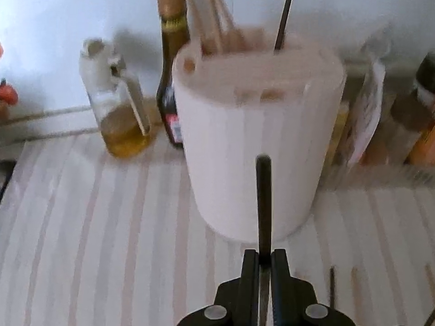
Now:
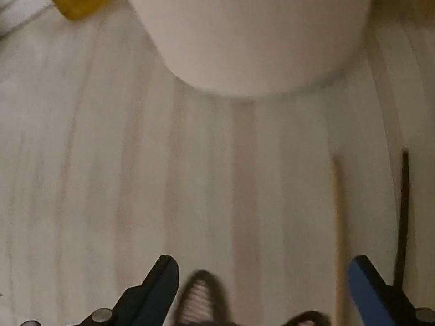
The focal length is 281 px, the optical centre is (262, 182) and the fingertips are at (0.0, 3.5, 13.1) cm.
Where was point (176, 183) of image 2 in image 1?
[211, 285]
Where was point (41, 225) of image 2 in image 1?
[106, 304]
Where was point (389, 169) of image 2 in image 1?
[323, 279]
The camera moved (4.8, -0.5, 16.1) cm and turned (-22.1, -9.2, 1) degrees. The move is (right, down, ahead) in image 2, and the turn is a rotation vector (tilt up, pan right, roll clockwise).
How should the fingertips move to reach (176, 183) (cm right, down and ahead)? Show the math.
In image 1: (211, 285)
Lens distortion: small
With the camera's turn undone = (211, 285) rotated by (22.1, 9.2, -1) degrees = (260, 172)
Parallax in x = 260 - 176 = 84 px
Pixels from centre = 260 - 262 = -2 px
Depth = (focal length * move right - pixels from centre * move ahead) / parallax = (281 * 4.8 - (-2) * 16.1) / 84 = (1348.8 - (-32.2)) / 84 = 1381 / 84 = 16.4 cm
Right of the camera = (x - centre x) * depth / focal length = (176 - 262) * 16.4 / 281 = -5.0 cm
Down from the camera = (y - centre y) * depth / focal length = (183 - 182) * 16.4 / 281 = 0.1 cm
Offset = (right, down, depth) - fingertips = (-5.0, 0.1, 16.4) - (0.0, 3.5, 13.1) = (-5.0, -3.4, 3.3) cm
Between the fingers? no
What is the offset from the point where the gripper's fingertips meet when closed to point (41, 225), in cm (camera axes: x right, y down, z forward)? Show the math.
In image 1: (106, 304)
Lens distortion: too large to triangulate
Depth ~ 17.5 cm
Right of the camera ~ -18.0 cm
Down from the camera ~ 3.5 cm
Offset = (right, down, depth) - fingertips = (-18.0, 3.5, 17.5) - (0.0, 3.5, 13.1) = (-18.0, 0.0, 4.4) cm
Between the fingers? no
